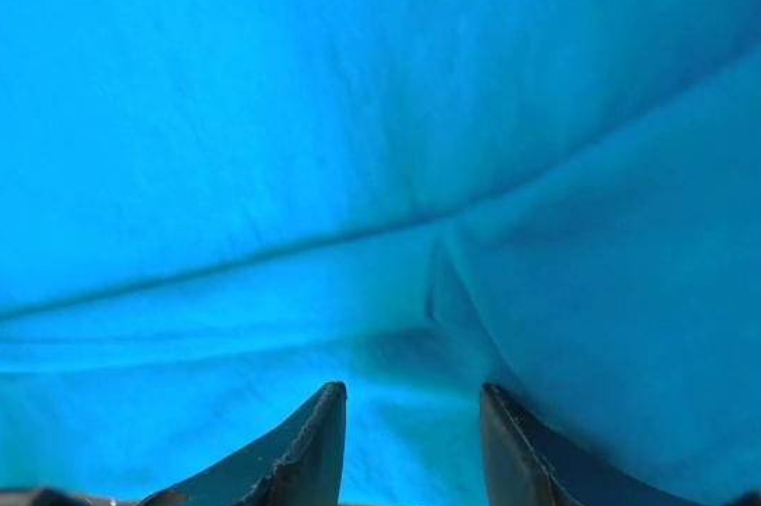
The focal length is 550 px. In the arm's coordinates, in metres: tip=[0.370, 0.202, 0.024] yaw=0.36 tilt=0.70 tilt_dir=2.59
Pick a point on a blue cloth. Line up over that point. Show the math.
Blue cloth: pixel (578, 194)
Going straight down, the gripper lands at: (418, 391)
Offset right in the image ~ 0.039 m
Offset up in the image ~ 0.056 m
Image right, in the arm's axes = (cos(yaw), sin(yaw)) = (cos(0.36), sin(0.36)) = (0.936, 0.352)
Image up, in the arm's axes = (-sin(yaw), cos(yaw)) = (-0.352, 0.936)
Move = offset right * image right + offset up * image up = 0.039 * (0.936, 0.352) + 0.056 * (-0.352, 0.936) = (0.017, 0.066) m
New position = tip + move = (0.370, 0.202) + (0.017, 0.066) = (0.387, 0.268) m
Length of the move = sqrt(0.017**2 + 0.066**2) = 0.068 m
Lined up before the move (within 0.02 m)? 0.068 >= 0.02, so no
